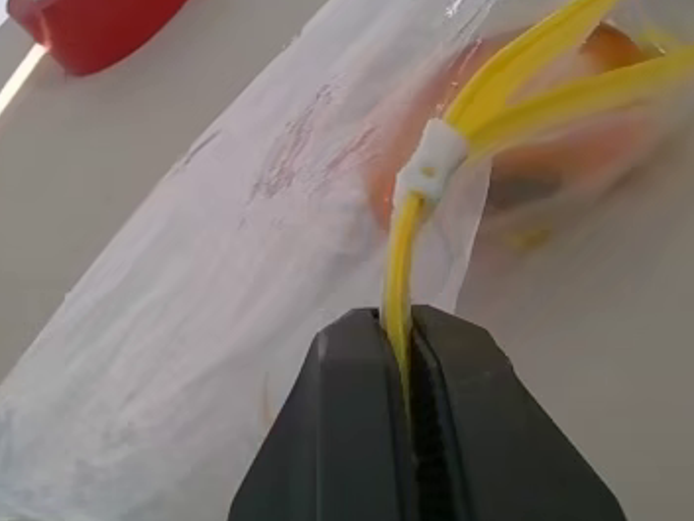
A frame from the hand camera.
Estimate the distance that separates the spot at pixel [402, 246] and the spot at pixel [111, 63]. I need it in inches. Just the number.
14.5
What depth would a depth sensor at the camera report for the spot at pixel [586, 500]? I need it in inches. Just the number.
2.6
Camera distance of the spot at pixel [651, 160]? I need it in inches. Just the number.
7.1
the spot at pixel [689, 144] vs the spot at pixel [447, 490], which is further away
spot at pixel [689, 144]
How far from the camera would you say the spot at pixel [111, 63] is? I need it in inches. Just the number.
16.5
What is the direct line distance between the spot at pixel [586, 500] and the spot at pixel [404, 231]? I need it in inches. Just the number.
1.6
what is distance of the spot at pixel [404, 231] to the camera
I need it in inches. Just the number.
3.7
